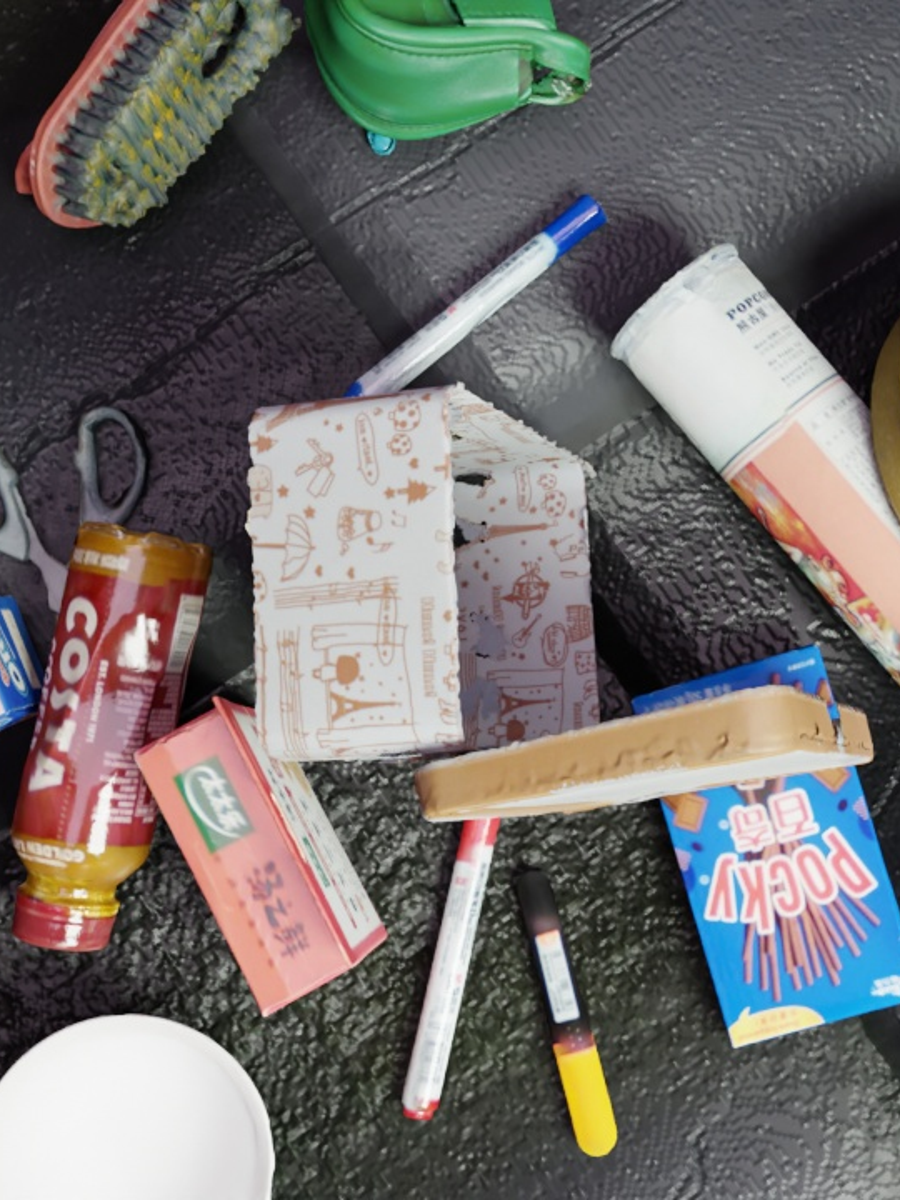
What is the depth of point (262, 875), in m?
0.589
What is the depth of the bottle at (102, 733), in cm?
64.2
